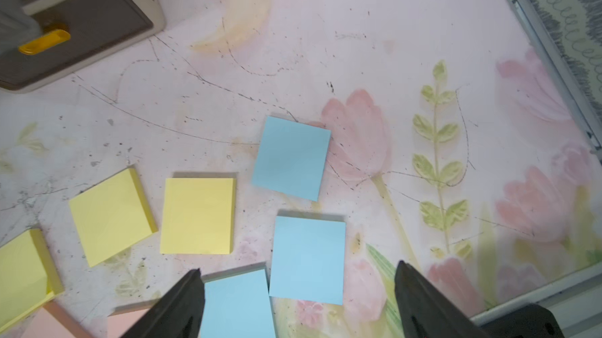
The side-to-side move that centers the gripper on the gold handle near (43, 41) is 262 millimeters to the left.
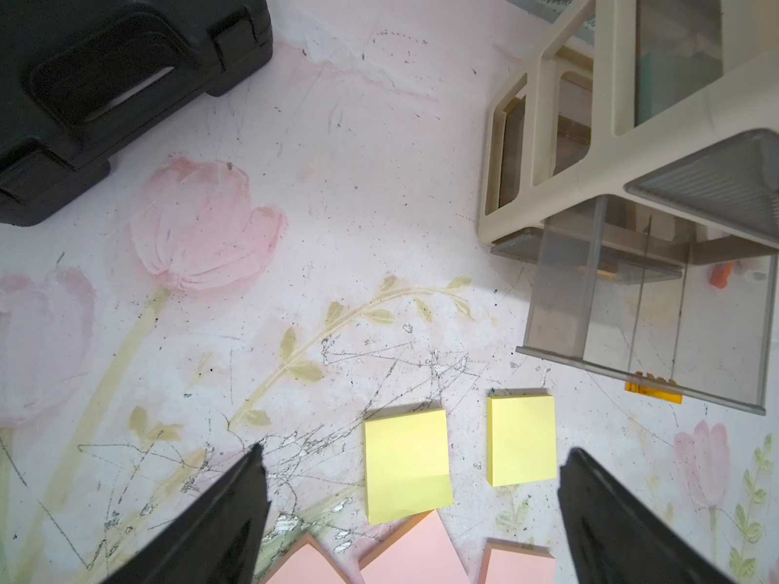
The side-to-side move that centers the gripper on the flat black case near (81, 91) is 231 millimeters to the left.
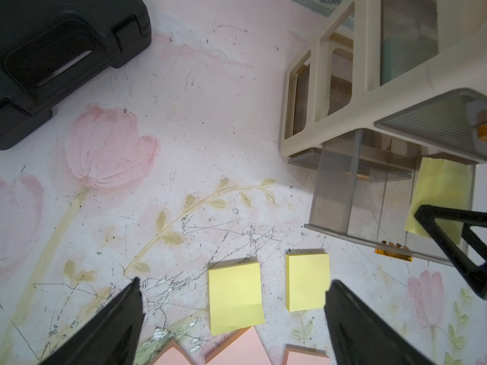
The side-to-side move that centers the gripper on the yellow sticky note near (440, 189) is 212 millimeters to the right.
